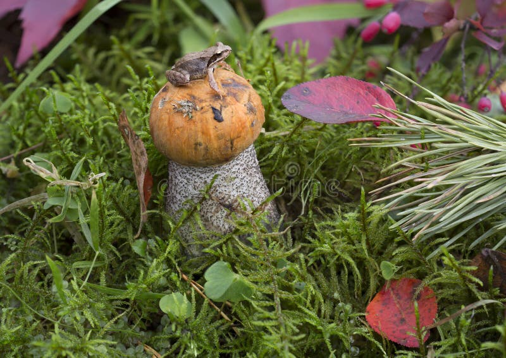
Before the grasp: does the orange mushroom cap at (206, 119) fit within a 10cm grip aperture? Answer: Yes.
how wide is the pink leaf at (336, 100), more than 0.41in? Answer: Yes.
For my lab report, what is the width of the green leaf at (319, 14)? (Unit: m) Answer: 0.010
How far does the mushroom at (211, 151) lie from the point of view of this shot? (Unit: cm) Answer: 29.2
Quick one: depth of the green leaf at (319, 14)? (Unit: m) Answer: 0.445
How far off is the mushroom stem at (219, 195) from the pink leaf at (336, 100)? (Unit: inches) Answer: 2.8
